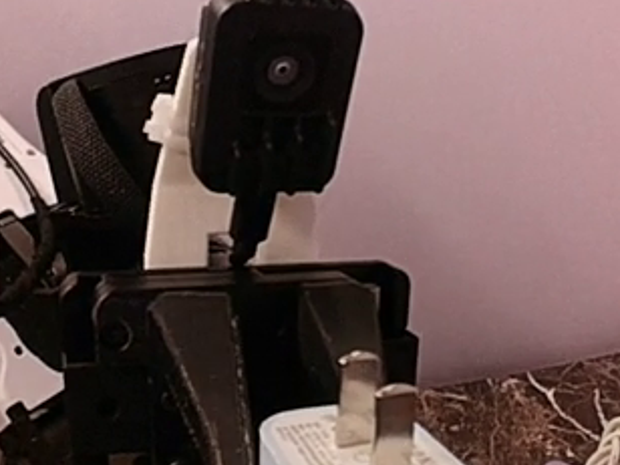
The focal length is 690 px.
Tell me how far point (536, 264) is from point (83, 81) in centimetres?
53.6

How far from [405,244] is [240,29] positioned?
20.06 inches

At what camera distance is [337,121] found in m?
0.170

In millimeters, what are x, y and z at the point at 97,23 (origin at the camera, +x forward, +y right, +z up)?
(545, -180, 175)

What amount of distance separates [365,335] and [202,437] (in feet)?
0.156

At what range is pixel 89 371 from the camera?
0.540ft

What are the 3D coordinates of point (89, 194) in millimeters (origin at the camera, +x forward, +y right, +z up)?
(240, -79, 14)

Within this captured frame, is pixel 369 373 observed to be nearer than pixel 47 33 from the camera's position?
Yes

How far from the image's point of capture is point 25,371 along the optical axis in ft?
1.334

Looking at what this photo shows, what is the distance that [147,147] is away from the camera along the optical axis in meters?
0.237

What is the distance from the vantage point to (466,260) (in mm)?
657

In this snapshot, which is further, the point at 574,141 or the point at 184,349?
the point at 574,141

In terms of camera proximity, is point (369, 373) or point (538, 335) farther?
point (538, 335)

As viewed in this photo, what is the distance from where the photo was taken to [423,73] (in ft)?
1.925

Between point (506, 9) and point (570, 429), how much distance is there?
0.376m

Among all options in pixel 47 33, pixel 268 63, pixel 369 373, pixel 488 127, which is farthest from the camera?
pixel 488 127

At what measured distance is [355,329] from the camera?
0.158 m

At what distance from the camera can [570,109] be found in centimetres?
61.2

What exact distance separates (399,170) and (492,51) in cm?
13.6

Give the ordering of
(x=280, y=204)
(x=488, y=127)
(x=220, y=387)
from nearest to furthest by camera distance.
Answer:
(x=220, y=387) < (x=280, y=204) < (x=488, y=127)

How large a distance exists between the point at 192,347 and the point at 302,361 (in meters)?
0.037

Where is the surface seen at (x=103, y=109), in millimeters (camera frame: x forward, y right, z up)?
(238, -74, 44)

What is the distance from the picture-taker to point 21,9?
1.747ft
